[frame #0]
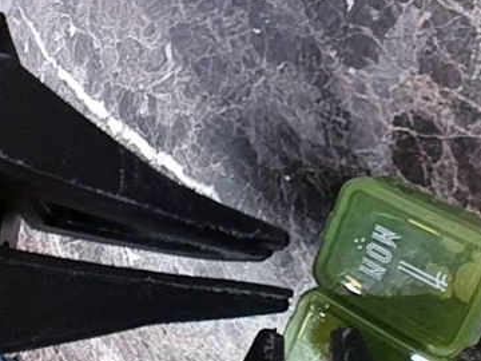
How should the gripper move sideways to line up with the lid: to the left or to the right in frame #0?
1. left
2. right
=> 2. right
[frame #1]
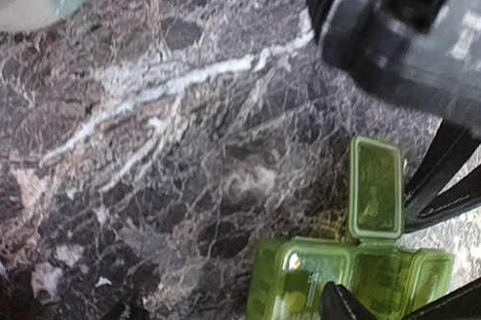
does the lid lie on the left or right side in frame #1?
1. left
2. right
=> 2. right
